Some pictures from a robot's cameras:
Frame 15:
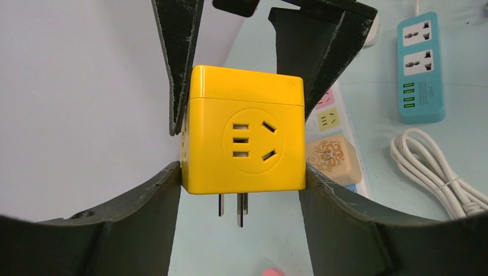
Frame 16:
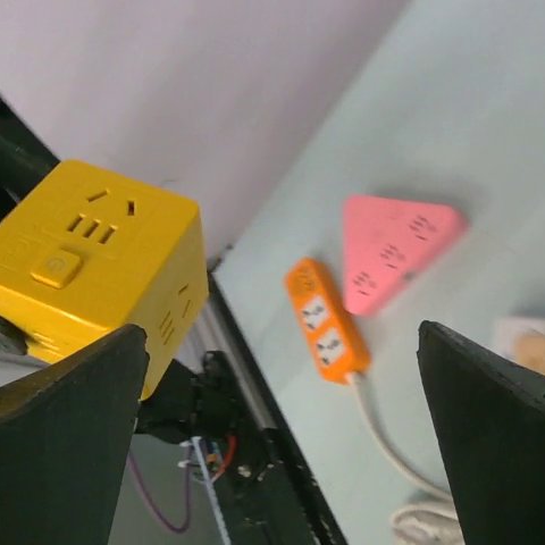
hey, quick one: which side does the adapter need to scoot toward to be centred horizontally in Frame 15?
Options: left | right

left

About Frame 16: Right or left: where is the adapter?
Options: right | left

left

